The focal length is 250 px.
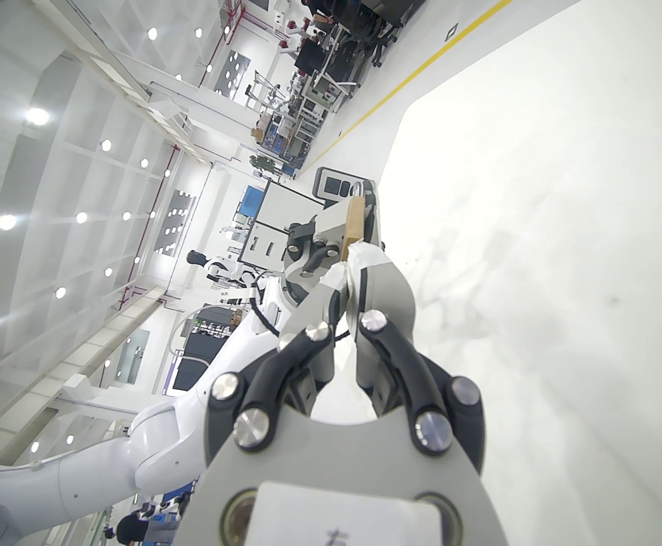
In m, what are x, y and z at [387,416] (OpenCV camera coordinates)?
(0.012, 0.039, 0.062)

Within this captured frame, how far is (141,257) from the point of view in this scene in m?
5.219

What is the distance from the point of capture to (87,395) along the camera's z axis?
10.517ft

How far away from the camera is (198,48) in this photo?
4.645 meters

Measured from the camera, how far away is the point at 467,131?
36.4cm

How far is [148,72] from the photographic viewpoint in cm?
347.9

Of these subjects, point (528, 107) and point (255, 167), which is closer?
point (528, 107)

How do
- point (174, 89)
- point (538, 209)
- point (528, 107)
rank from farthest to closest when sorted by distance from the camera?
1. point (174, 89)
2. point (528, 107)
3. point (538, 209)

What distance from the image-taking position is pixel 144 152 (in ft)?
14.870

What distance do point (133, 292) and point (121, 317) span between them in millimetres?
631

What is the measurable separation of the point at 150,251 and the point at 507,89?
6737mm

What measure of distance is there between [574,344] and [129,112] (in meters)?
5.737

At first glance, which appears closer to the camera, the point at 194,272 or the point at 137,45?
the point at 137,45

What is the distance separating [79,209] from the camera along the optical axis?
3.412 metres

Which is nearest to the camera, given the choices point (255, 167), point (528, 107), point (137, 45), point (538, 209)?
point (538, 209)

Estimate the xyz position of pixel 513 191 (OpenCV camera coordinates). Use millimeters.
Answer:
(190, -76, 269)

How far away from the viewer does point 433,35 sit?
2.221m

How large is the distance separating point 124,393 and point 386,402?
5.220m

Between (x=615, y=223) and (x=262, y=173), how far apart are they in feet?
19.650

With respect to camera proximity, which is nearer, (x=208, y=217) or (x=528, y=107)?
(x=528, y=107)

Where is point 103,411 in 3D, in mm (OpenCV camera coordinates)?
(-3391, 2154, 3182)

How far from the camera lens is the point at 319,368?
0.085m

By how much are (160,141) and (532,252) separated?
6.573 metres
